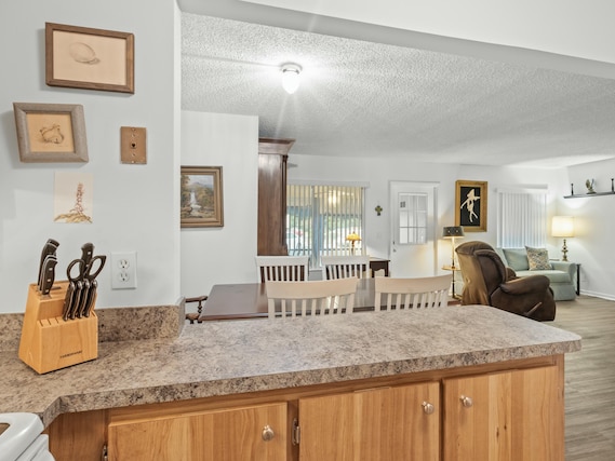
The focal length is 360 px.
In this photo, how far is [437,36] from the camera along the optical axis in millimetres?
1328

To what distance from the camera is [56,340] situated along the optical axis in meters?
0.90

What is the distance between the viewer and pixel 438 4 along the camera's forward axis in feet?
4.33

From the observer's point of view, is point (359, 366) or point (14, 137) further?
point (14, 137)

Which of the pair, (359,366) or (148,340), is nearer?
(359,366)

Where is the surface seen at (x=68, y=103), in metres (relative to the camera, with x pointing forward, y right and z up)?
(1.10, -0.71, 0.38)

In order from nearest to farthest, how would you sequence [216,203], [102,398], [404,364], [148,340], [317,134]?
[102,398] < [404,364] < [148,340] < [216,203] < [317,134]

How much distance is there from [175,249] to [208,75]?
196 centimetres

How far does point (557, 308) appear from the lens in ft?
17.2

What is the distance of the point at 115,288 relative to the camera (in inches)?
44.4

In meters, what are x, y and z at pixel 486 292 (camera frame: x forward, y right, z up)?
(4.31, 2.21, -0.76)

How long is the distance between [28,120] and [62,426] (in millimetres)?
843

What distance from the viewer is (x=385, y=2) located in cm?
127

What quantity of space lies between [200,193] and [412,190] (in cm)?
396

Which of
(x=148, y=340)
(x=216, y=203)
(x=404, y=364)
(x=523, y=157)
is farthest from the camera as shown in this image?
(x=523, y=157)

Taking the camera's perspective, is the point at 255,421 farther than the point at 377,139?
No

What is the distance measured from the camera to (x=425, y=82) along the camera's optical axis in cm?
276

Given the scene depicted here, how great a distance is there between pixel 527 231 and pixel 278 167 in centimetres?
528

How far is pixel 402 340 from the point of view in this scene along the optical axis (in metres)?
1.10

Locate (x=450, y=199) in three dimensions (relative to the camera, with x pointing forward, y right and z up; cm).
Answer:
(636, 258, 57)

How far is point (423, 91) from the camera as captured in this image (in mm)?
2947

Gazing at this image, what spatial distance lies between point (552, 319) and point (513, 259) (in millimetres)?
1751

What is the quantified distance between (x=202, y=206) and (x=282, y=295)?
2.06 metres
